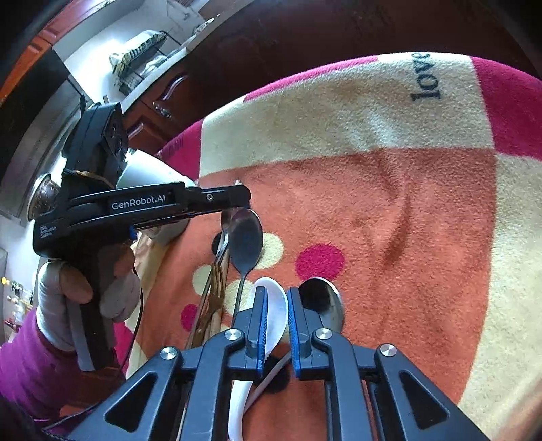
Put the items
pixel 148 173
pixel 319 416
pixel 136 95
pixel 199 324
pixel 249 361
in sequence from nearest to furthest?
pixel 249 361, pixel 319 416, pixel 199 324, pixel 148 173, pixel 136 95

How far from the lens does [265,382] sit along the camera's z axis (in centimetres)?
11.6

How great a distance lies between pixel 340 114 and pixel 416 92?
0.07m

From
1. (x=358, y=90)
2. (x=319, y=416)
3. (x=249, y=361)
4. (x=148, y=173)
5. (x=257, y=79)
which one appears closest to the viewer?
(x=249, y=361)

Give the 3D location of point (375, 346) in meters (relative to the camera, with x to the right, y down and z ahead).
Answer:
(0.055, 0.056, 0.092)

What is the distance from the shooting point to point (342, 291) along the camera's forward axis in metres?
0.12

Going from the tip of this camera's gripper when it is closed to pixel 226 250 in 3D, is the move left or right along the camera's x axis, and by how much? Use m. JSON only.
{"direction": "left", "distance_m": 0.043}

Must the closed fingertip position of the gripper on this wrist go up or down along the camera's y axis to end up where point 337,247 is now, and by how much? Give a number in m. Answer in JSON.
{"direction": "up", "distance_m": 0.032}

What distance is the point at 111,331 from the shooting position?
120mm

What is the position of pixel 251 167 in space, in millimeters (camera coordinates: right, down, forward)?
(-23, -78, 213)

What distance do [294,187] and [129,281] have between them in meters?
0.16

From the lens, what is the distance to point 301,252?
146mm

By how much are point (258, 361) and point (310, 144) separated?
0.17 metres

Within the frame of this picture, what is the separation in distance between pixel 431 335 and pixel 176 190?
0.537 feet

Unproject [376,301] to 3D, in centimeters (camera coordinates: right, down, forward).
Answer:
(5.8, 3.3, 10.3)

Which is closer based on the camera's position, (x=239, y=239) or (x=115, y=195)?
(x=115, y=195)

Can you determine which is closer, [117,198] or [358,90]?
[117,198]

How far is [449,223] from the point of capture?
0.09 metres

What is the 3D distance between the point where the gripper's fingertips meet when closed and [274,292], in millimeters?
7

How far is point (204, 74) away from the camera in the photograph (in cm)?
79.0

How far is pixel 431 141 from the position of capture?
9.9 cm

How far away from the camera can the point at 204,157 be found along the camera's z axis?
0.898 ft

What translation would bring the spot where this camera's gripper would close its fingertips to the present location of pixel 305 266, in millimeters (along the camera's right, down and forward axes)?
(21, -19, 11)

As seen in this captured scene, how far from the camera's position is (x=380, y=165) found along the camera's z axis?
126 mm

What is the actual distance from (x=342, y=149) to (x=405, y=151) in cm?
5.1

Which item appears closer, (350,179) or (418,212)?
(418,212)

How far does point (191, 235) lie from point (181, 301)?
0.08m
